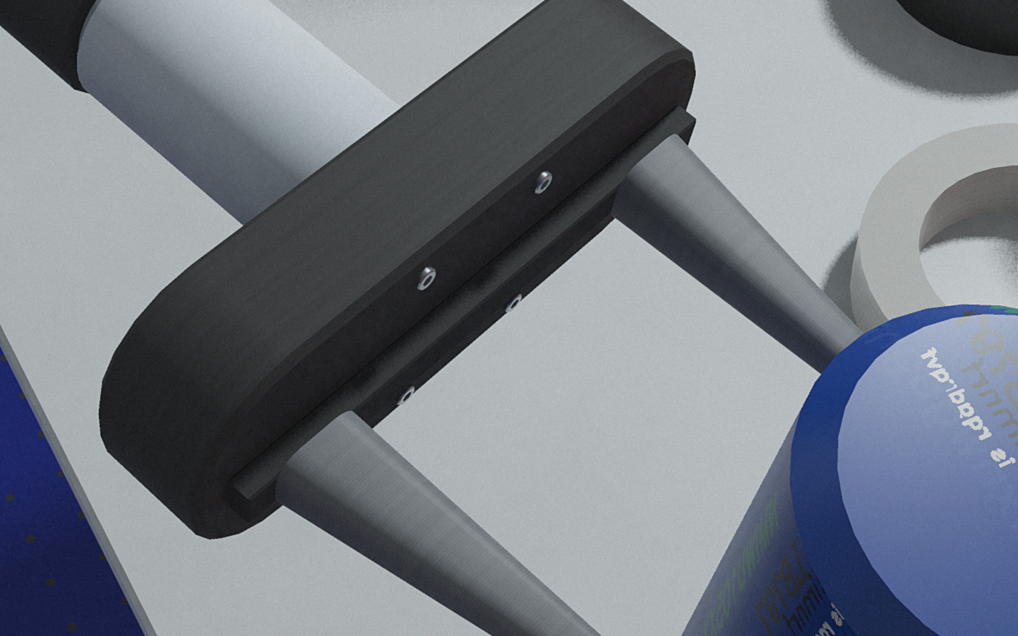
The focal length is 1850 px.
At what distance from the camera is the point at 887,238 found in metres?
0.597

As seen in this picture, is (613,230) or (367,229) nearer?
(367,229)

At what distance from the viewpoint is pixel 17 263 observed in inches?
24.80

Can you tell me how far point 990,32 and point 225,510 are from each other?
41.7 centimetres

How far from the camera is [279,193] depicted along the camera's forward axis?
371 millimetres

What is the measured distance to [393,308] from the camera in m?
0.351

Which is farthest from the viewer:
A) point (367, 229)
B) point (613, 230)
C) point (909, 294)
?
point (613, 230)

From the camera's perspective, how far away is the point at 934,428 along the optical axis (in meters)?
0.295

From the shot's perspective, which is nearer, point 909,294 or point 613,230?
point 909,294

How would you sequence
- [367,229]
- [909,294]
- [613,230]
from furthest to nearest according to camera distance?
[613,230]
[909,294]
[367,229]

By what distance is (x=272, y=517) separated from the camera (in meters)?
0.568

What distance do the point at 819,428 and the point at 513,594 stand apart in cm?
7.1

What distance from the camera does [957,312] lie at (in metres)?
0.311

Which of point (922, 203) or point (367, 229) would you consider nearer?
point (367, 229)

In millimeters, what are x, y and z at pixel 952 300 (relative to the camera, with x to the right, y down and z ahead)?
(146, -6, 611)

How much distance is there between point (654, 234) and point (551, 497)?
0.634ft

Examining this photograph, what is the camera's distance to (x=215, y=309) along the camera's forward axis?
333 millimetres

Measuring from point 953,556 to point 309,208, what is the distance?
13.6 cm

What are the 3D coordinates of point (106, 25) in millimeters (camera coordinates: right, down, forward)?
(-84, -61, 385)

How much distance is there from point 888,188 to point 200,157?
297 millimetres

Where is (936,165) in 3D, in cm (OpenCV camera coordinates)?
(14.2, -5.1, 61.5)

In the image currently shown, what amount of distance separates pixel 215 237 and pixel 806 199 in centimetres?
20.4

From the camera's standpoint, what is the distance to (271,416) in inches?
13.29
